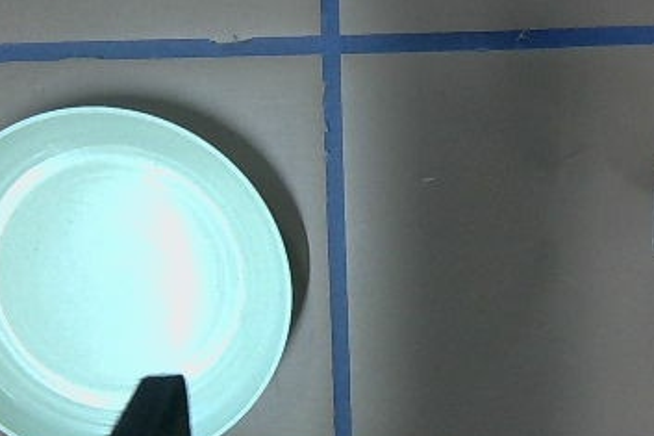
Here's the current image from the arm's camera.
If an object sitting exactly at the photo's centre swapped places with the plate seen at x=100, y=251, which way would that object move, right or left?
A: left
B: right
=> A
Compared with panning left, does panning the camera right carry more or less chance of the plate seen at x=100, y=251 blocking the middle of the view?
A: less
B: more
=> A
